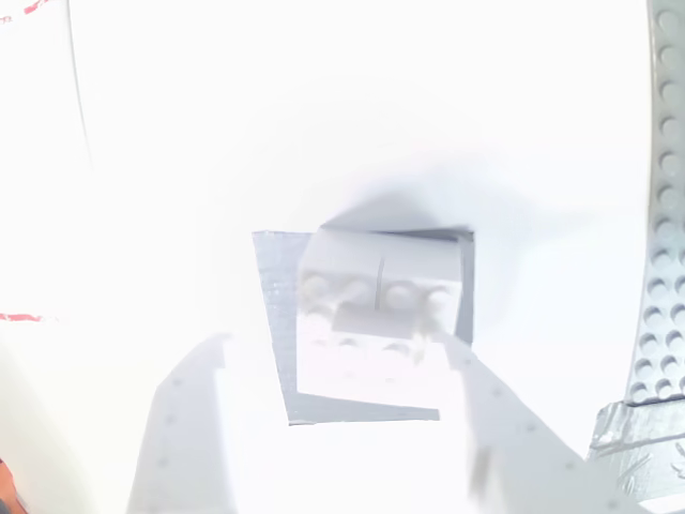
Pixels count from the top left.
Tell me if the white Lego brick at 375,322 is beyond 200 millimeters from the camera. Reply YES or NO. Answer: NO
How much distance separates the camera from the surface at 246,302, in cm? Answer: about 14.3 centimeters
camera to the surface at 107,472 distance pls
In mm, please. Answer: about 181 millimeters
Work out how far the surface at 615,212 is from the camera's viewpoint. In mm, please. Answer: about 123 millimeters
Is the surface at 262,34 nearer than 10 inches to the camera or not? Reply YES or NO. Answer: YES
